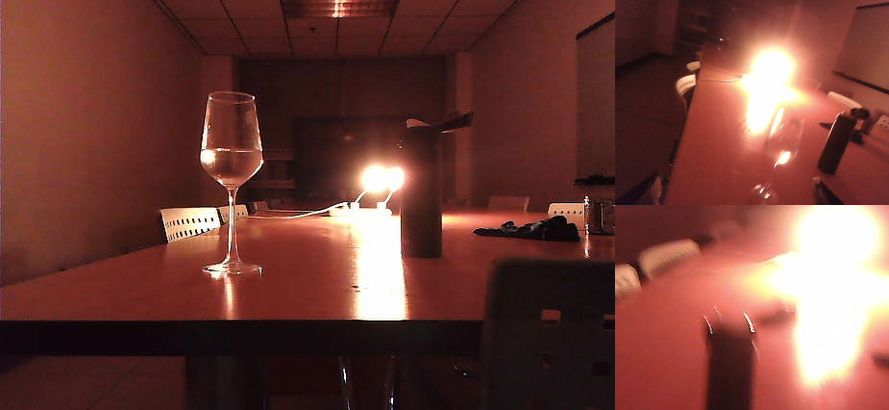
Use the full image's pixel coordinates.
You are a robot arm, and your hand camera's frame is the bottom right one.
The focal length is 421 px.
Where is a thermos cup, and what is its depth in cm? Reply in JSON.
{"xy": [730, 389], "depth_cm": 56.6}
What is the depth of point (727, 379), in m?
0.56
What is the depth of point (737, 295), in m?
1.43
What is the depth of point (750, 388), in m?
0.59
